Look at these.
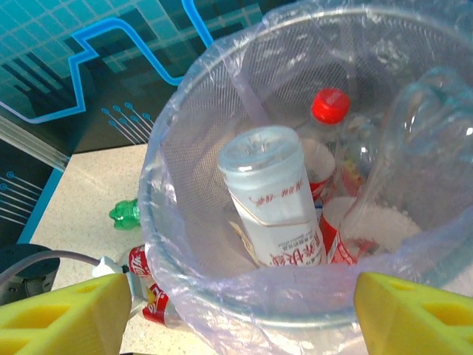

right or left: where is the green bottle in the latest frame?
left
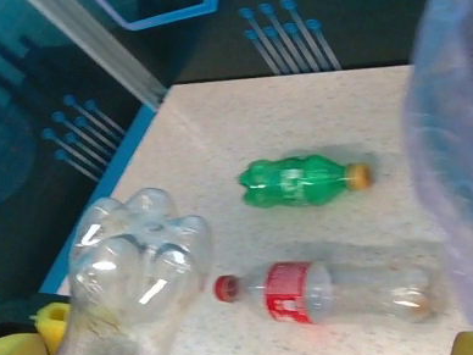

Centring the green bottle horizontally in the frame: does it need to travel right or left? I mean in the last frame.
left
